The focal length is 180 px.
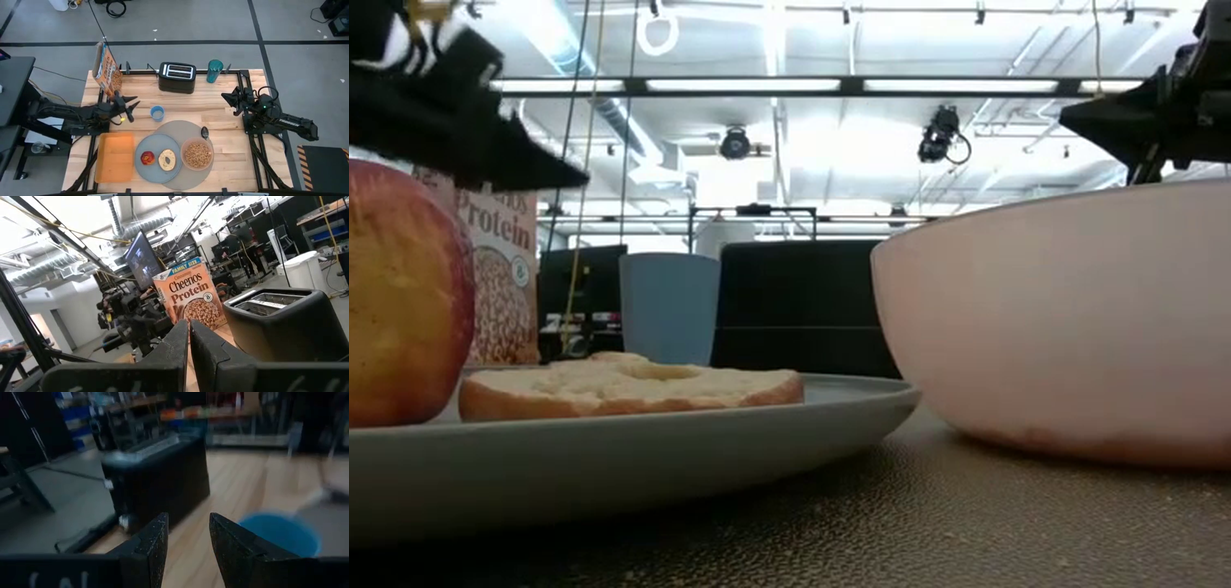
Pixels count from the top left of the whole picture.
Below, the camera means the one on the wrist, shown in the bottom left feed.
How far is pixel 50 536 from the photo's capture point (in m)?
1.85

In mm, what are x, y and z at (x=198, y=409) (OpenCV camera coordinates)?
(411, -1462, 3129)

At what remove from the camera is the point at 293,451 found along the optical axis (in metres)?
0.60

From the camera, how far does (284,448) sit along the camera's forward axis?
0.63 meters

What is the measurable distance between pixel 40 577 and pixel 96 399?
430.9 cm

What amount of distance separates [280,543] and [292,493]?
0.24 meters

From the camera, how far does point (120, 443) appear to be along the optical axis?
3.94m

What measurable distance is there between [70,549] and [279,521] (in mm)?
360

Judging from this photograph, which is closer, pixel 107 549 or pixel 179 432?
pixel 107 549

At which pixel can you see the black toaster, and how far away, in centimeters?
(157,479), 31.1 centimeters

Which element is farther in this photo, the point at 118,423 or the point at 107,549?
the point at 118,423

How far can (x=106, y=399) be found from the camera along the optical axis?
3.64 m

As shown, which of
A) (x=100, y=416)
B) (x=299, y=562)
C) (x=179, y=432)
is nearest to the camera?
(x=299, y=562)

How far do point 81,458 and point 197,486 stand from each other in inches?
184.19

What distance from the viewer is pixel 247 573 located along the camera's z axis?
0.06 m

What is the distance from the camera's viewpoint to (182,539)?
0.34 m

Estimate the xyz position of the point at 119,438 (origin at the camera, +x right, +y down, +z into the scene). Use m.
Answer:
(-1.238, -1.189, 3.891)

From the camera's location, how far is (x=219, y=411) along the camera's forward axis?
275.5cm
